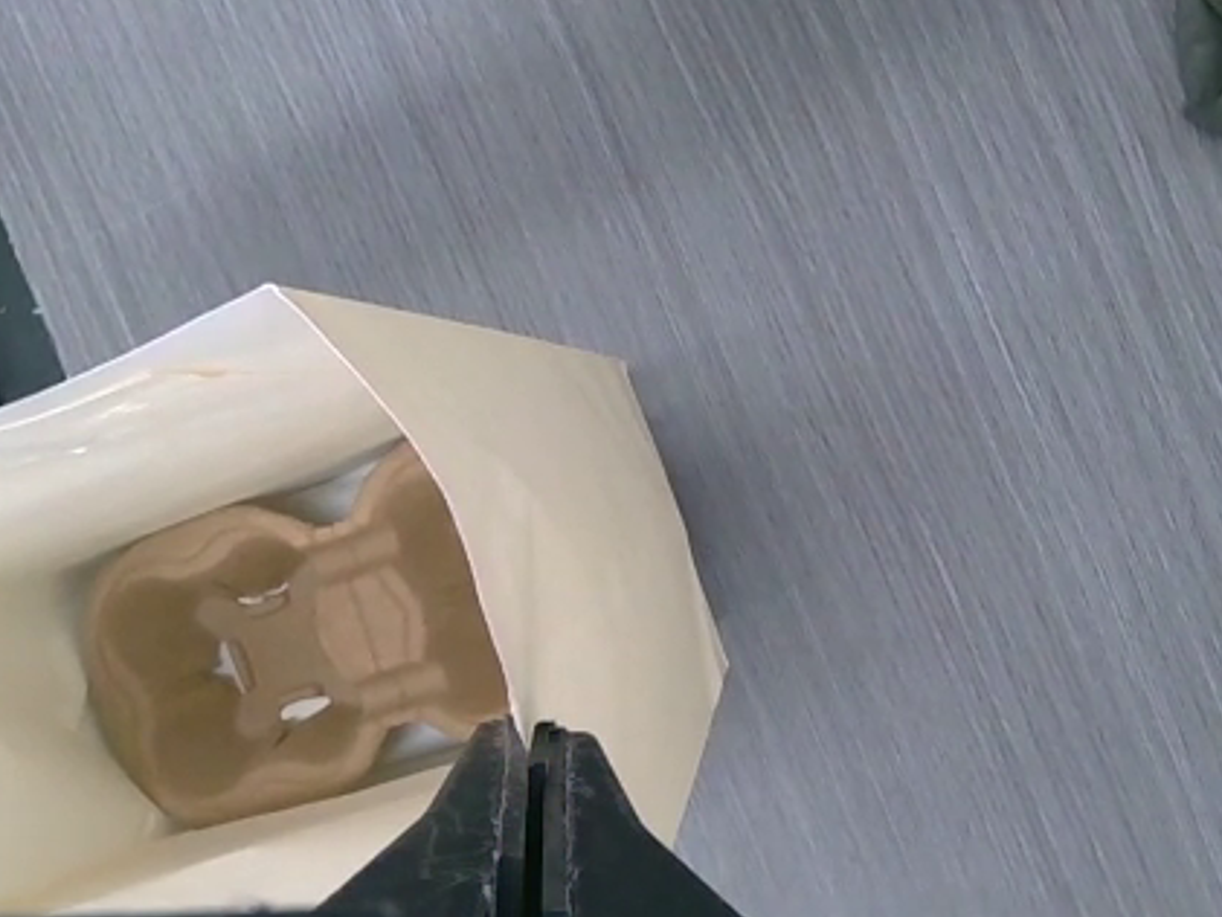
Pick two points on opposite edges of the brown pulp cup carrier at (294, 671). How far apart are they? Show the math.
True span ~ 9.5 cm
Edge pixels: (235, 507), (337, 791)
Span in the image = sqrt((337 - 235)**2 + (791 - 507)**2) = 302 px
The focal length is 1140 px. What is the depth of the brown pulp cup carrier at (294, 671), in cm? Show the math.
Depth = focal length * true span / span in the image = 1140 * 9.5 / 302 = 35.9 cm
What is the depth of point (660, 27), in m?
0.416
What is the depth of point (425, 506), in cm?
33.3
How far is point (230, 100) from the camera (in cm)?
42.7
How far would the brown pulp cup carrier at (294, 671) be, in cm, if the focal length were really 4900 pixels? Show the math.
Depth = focal length * true span / span in the image = 4900 * 9.5 / 302 = 154.1 cm
